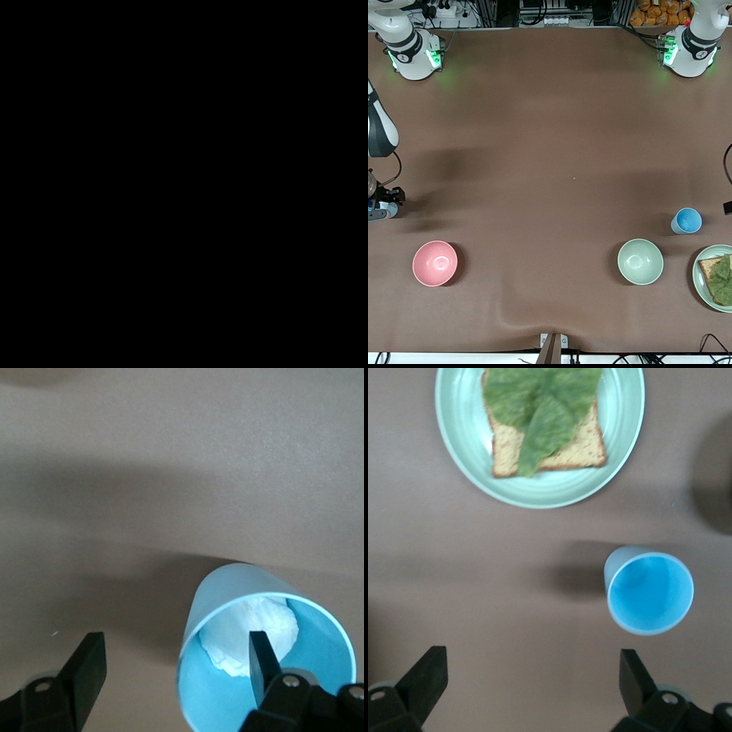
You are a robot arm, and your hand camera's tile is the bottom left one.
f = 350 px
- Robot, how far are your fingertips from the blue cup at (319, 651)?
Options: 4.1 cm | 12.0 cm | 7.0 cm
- 7.0 cm
